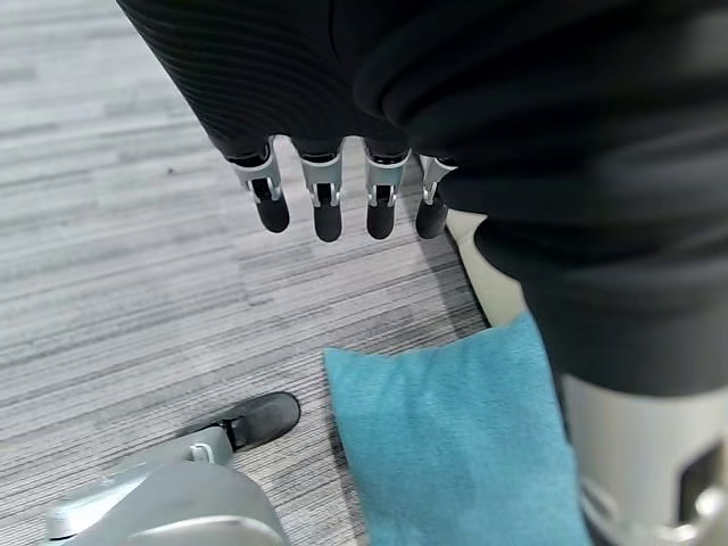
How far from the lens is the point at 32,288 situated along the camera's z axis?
1.754 ft

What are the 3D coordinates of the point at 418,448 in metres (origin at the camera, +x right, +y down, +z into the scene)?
(0.061, 0.205, 0.471)

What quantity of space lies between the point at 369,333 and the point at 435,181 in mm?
455

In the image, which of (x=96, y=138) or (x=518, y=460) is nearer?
(x=518, y=460)

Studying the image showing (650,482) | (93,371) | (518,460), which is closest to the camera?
(650,482)

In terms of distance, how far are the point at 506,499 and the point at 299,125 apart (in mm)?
457

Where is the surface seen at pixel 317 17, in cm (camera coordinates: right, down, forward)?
(-0.9, -4.8, 6.2)

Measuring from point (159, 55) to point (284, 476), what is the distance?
1.784 ft

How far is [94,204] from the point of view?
0.59 meters

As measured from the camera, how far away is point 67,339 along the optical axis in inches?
20.57

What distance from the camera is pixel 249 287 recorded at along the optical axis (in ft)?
1.92

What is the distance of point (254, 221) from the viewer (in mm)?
619

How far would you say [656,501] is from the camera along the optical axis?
0.06m

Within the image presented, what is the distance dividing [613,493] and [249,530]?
0.18 m

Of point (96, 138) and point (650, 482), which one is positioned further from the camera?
point (96, 138)

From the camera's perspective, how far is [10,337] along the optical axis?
1.678ft

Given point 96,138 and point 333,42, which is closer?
point 333,42

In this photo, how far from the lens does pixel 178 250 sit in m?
0.58

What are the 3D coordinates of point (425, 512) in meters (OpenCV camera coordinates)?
(0.069, 0.278, 0.454)

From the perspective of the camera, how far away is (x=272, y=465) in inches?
20.27

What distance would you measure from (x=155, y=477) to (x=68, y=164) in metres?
0.62

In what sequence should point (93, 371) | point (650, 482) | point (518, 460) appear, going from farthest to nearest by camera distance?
1. point (93, 371)
2. point (518, 460)
3. point (650, 482)

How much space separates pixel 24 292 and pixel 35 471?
0.26 meters
